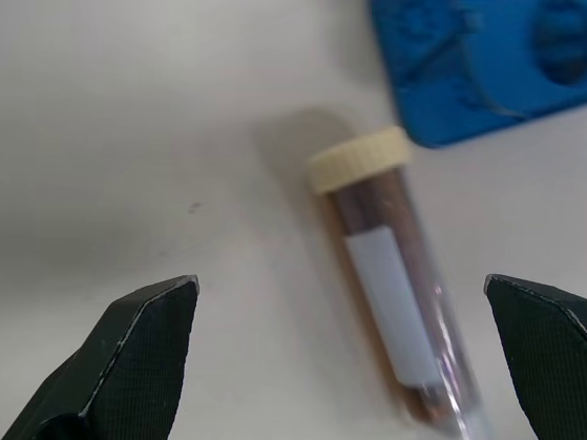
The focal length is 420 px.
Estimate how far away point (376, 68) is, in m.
0.159
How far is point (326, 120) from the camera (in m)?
0.155
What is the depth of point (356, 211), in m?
0.135
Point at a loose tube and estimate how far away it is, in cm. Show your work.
Pixel: (394, 306)
Endpoints: (353, 141), (434, 427)
Size in pixels = √((434 - 353)² + (427 - 141)²) = 297 px
Physical size ≈ 10.3 cm
Depth = focal length × physical size / size in pixels = 420 × 10.3 / 297 = 14.6 cm
